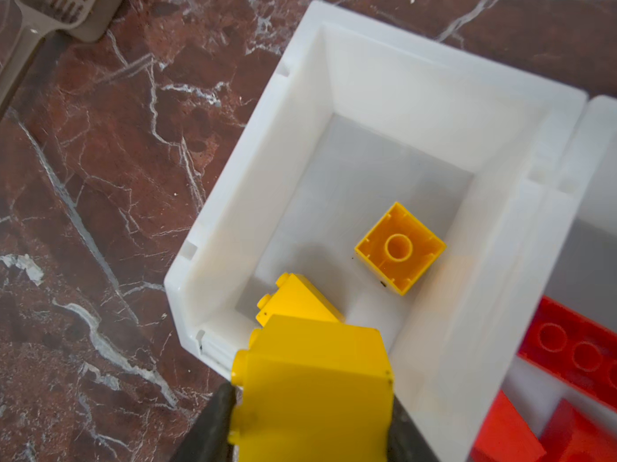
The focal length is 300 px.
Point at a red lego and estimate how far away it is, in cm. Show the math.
Pixel: (608, 366)
Opposite edges: (582, 391), (613, 332)
Apparent size = √((613 − 582)² + (391 − 332)²) = 67 px
True size ≈ 3.0 cm
Distance = focal length × true size / apparent size = 300 × 3.0 / 67 = 13.4 cm
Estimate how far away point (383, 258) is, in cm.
15.4
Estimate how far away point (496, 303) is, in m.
0.107
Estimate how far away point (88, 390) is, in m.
0.216
